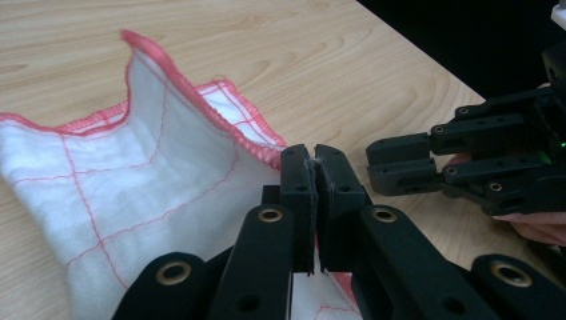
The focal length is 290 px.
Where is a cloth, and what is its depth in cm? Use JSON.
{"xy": [136, 180], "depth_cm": 16.4}
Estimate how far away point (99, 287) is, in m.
0.114
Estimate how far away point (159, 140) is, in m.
0.172
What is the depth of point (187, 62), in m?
0.236
